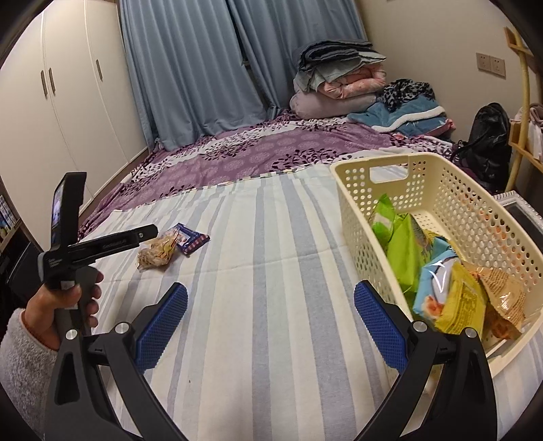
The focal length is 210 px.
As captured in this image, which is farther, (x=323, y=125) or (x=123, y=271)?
(x=323, y=125)

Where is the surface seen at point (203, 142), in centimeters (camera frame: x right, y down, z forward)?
(-46.3, -55.7, 131.5)

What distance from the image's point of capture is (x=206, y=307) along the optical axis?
25.2cm

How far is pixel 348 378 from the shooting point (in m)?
0.147

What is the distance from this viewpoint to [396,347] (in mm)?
60

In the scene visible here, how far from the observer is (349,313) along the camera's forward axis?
0.204 metres

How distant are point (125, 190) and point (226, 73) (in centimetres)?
102.3

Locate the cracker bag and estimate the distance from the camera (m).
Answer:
(156,252), 0.319 m

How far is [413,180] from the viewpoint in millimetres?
266

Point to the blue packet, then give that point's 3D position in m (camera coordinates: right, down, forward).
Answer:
(190, 239), at (-0.142, 0.027, 0.352)

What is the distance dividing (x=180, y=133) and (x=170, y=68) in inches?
20.69

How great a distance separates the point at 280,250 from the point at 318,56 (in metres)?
1.167

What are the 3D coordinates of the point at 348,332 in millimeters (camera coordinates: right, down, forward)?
(80, 114, 186)

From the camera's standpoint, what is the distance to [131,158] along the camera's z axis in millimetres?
1180

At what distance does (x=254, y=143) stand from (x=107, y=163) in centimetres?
91.7

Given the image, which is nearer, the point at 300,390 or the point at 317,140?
the point at 300,390

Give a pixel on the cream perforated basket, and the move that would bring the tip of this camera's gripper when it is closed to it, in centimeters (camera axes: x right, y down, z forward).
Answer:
(437,190), offset (26.5, -9.0, 12.2)

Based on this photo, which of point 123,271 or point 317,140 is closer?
point 123,271

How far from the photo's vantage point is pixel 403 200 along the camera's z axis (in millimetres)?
286

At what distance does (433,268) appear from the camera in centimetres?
13.0
